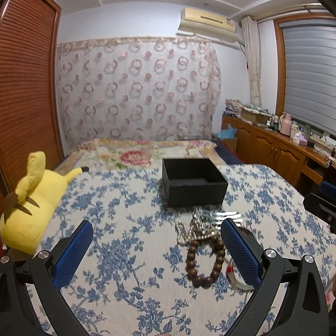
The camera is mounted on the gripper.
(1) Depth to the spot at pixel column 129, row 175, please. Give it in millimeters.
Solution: 437 millimeters
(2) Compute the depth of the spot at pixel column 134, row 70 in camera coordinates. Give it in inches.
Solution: 70.1 inches
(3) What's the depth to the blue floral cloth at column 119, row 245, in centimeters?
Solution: 23.2 centimeters
